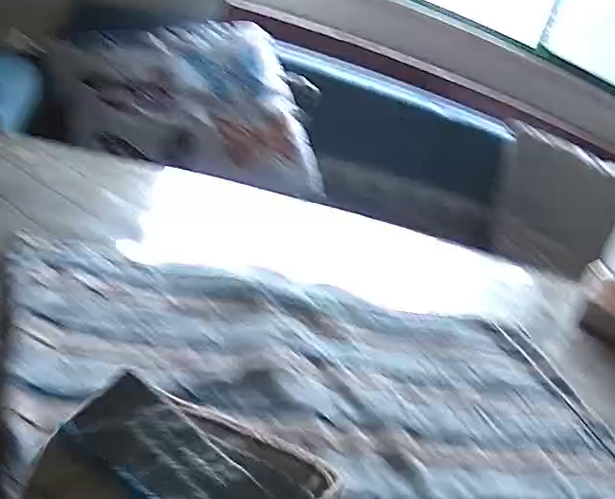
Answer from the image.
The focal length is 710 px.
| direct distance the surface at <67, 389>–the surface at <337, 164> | 6 feet |
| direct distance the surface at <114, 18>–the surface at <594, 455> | 6 feet |
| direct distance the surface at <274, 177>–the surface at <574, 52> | 7 feet |
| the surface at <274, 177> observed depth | 6 feet |
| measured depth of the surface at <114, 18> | 6 feet |
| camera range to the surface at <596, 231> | 7 feet |
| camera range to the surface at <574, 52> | 10 feet |
